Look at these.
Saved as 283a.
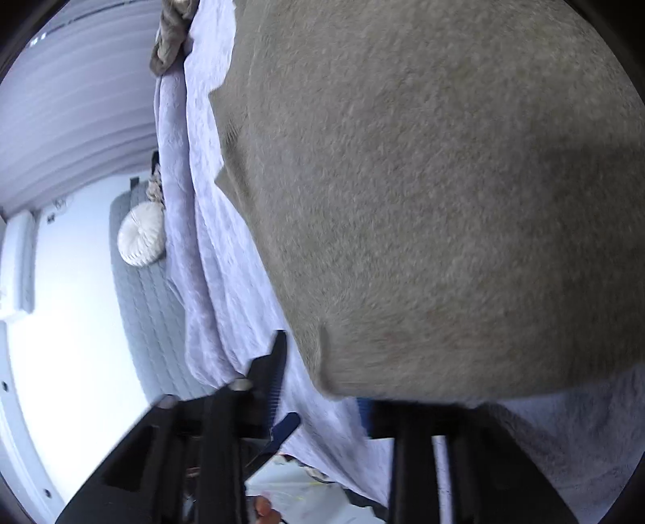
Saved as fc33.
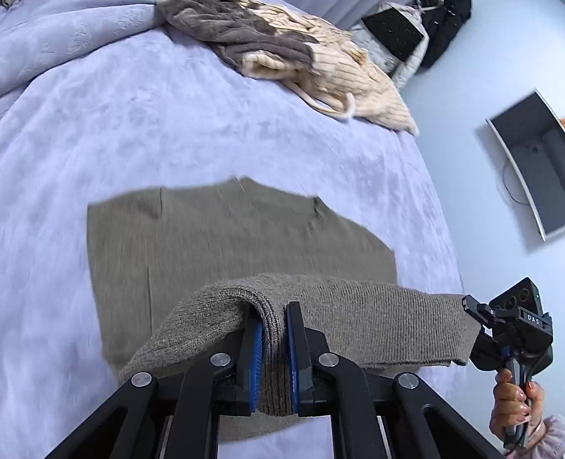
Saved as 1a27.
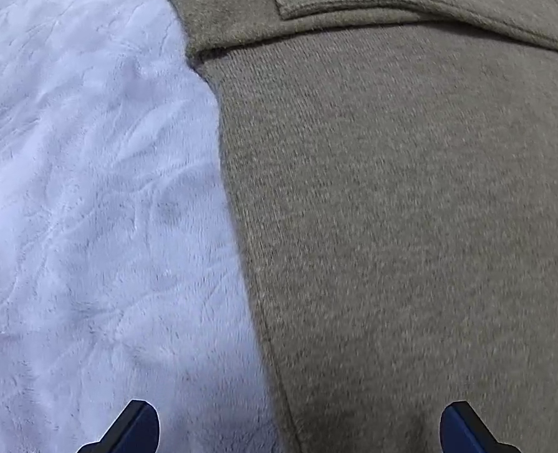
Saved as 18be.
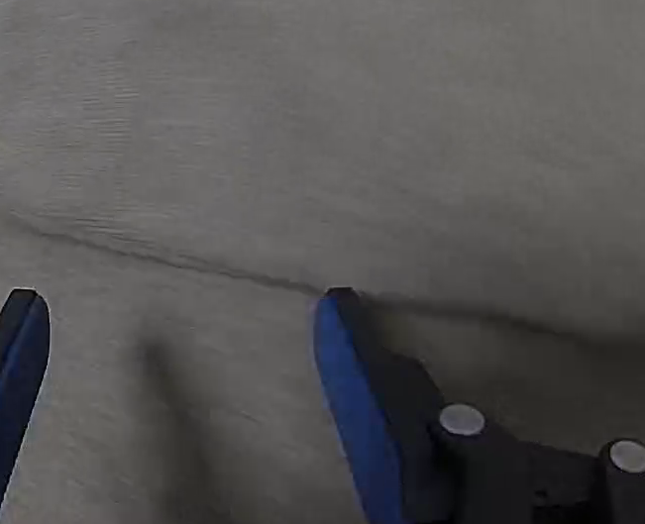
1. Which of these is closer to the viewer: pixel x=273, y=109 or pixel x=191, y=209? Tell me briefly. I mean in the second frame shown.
pixel x=191, y=209
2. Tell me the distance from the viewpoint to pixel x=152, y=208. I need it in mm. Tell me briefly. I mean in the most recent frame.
Its depth is about 159 millimeters.
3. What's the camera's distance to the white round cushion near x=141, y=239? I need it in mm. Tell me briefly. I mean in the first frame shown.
The white round cushion near x=141, y=239 sits about 1047 millimeters away.
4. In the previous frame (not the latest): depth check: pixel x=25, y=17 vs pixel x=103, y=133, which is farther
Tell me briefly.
Farther: pixel x=25, y=17
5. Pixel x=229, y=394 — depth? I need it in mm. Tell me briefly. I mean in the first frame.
72 millimeters, roughly.
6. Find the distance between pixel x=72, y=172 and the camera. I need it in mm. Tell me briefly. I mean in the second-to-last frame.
Around 183 millimeters.
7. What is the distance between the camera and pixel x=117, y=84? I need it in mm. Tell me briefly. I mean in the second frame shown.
Estimated at 271 millimeters.
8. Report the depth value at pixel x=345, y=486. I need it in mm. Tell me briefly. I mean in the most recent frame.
Roughly 139 millimeters from the viewpoint.
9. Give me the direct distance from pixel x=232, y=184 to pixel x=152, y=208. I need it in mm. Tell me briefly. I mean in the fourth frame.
Estimated: 24 millimeters.
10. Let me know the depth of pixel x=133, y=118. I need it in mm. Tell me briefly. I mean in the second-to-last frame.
The depth is 190 millimeters.
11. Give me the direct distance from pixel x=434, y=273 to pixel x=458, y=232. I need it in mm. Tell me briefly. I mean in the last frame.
Around 10 millimeters, point to point.
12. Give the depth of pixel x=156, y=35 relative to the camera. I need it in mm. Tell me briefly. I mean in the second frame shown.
326 millimeters or so.
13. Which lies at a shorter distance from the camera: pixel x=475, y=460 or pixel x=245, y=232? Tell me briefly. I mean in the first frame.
I'd say pixel x=475, y=460.
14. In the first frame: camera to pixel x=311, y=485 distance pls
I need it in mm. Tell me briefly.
1008 millimeters or so.
